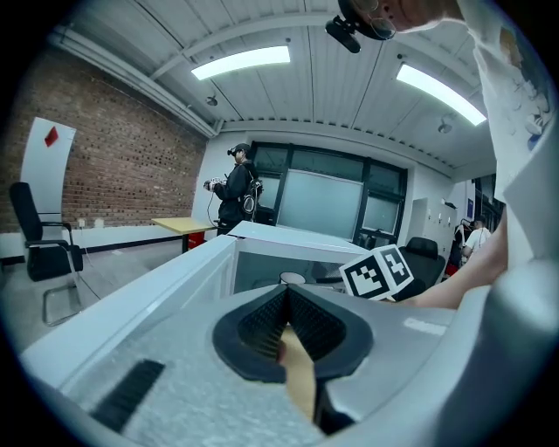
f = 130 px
point (203, 114) depth value - 2.15 m
camera-to-point (224, 117) distance - 2.30 m
point (234, 144) camera depth - 2.58 m
larger camera distance point (317, 341) or point (355, 142) - Point (355, 142)
viewer distance to point (185, 145) - 2.15 m
depth of point (372, 209) - 2.36 m
